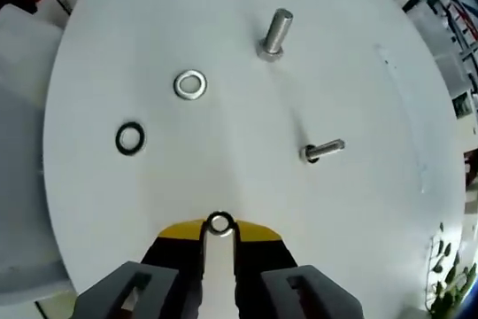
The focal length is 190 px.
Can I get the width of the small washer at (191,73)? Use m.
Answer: 0.034 m
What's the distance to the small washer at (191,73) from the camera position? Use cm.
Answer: 19.1 cm
